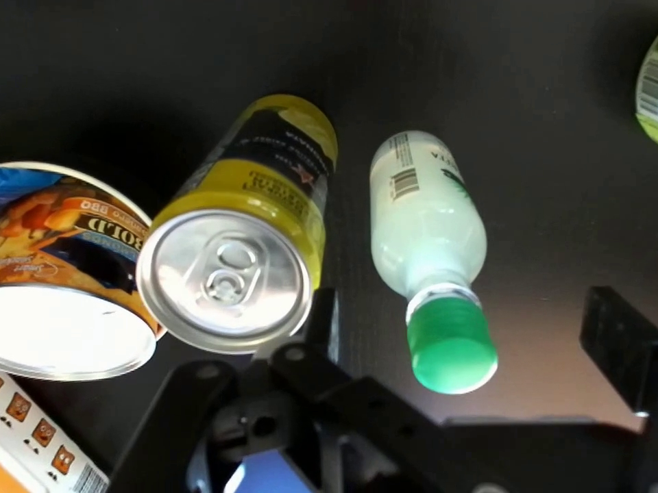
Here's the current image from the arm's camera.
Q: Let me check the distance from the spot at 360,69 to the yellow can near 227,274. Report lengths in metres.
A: approximately 0.150 metres
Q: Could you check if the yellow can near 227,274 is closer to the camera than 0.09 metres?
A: no
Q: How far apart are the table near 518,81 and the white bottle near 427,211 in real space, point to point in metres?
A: approximately 0.121 metres
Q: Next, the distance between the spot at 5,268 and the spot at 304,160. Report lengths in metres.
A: approximately 0.135 metres
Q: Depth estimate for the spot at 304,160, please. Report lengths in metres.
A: approximately 0.214 metres
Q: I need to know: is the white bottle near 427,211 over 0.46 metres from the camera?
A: no
